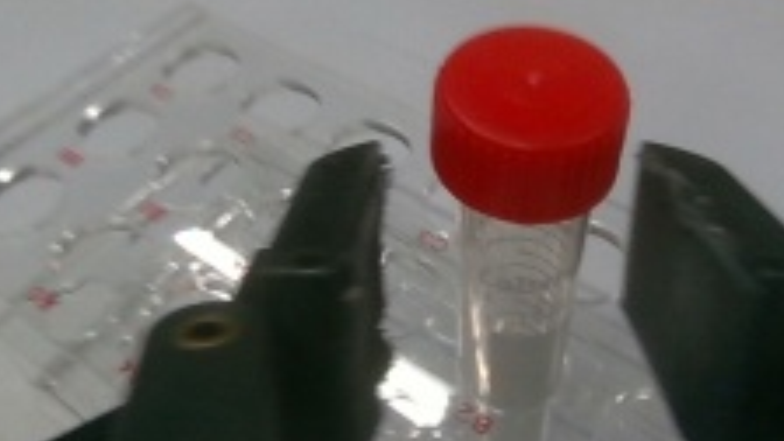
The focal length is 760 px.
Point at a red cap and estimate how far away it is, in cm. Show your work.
Position in the image: (530, 89)
Endpoints: (514, 222), (541, 31)
Apparent size = √((541 - 514)² + (222 - 31)²) = 193 px
True size ≈ 2.1 cm
Distance from the camera = focal length · true size / apparent size = 760 · 2.1 / 193 = 8.3 cm
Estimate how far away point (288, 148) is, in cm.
15.4
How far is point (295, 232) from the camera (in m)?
0.078
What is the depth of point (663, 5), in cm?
30.7
